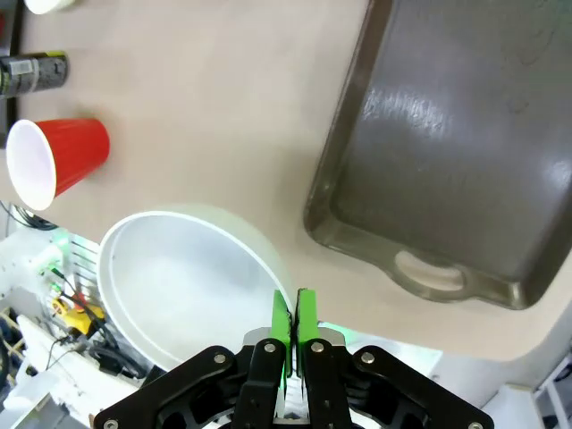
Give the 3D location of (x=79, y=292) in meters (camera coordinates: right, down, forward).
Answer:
(-0.525, 0.176, 0.676)

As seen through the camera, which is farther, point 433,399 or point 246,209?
point 246,209

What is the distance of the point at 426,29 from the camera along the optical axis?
0.753 feet

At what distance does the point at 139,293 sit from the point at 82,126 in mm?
245

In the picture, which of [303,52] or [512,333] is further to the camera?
[512,333]

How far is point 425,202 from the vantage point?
0.970ft

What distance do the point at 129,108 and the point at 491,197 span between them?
1.304ft

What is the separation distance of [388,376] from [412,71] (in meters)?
0.253

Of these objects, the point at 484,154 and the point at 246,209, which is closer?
the point at 484,154

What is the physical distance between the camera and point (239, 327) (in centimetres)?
18.0

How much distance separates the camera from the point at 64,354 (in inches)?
29.42

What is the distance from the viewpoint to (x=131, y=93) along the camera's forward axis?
1.029ft

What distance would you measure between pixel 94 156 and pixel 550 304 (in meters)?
0.583

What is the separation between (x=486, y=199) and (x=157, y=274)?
0.963 feet

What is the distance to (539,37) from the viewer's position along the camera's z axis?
0.659ft

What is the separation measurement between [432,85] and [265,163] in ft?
0.572

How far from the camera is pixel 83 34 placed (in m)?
0.292

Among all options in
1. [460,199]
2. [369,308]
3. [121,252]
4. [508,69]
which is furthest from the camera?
[369,308]

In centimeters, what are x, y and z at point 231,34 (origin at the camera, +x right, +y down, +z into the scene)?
(-5.6, -17.8, 27.0)

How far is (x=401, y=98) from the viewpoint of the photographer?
10.30 inches

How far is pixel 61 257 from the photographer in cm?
63.4

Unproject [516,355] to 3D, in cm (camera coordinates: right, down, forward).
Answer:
(31.5, 18.6, 34.8)

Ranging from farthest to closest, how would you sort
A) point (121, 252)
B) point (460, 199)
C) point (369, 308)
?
point (369, 308) → point (460, 199) → point (121, 252)
